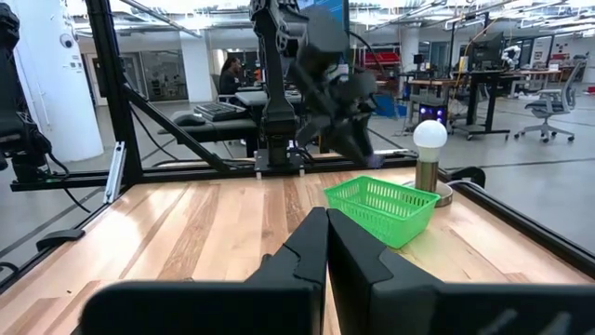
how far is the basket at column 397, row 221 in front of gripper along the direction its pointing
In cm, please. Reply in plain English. The gripper's remaining advance to be level with the basket at column 397, row 221 is 25.8cm.
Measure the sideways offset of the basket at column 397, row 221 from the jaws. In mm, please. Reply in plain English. Taken left-right from the claw, the basket at column 397, row 221 is located 124mm to the right.
